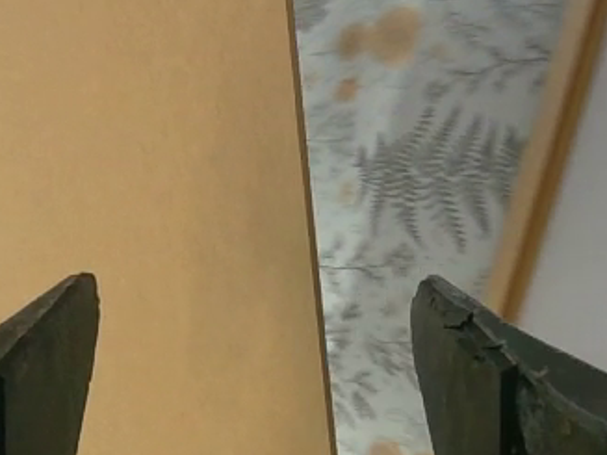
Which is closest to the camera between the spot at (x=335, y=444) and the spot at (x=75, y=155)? The spot at (x=335, y=444) is nearer the lens.
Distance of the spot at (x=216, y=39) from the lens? Maybe 0.181 m.
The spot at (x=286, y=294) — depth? Roughly 0.186 m from the viewpoint.
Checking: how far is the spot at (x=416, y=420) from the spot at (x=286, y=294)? 0.326 m
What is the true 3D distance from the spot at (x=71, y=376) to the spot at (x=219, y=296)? Just about 0.081 m.
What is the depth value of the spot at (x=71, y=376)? I'd estimate 0.130 m.
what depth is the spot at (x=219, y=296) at 0.208 m or so.
